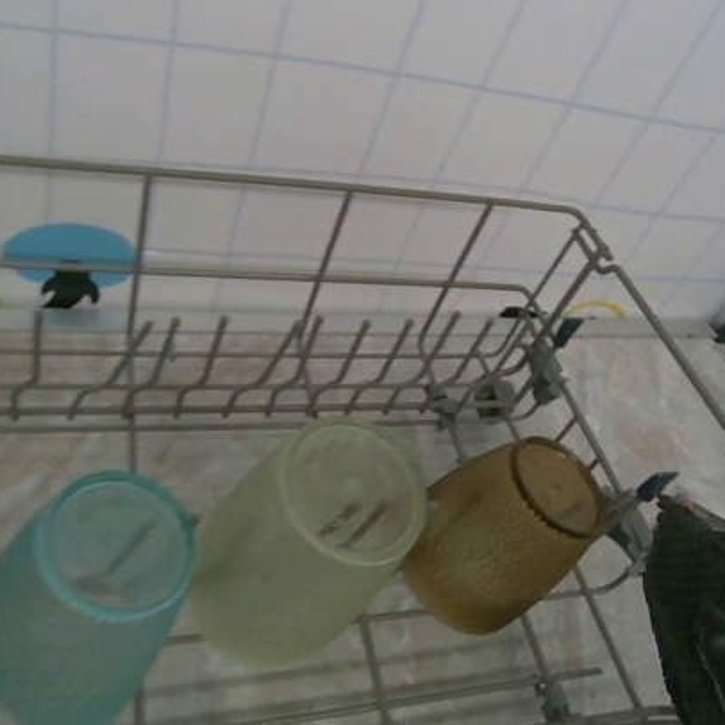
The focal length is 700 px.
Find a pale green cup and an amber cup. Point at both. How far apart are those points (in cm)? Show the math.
Pale green cup: at (300, 563), depth ≈ 24.9 cm
Amber cup: at (511, 533), depth ≈ 29.6 cm
Offset across the image ≈ 8.9 cm
Depth offset = 29.6 - 24.9 = 4.7 cm
Total distance = √(offset across the image² + depth offset²) = √(8.9² + 4.7²) = 10.1 cm
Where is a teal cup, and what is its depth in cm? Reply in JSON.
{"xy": [72, 602], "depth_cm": 21.5}
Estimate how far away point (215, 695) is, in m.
0.34
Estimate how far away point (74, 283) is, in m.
0.51
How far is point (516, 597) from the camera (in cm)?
31.0
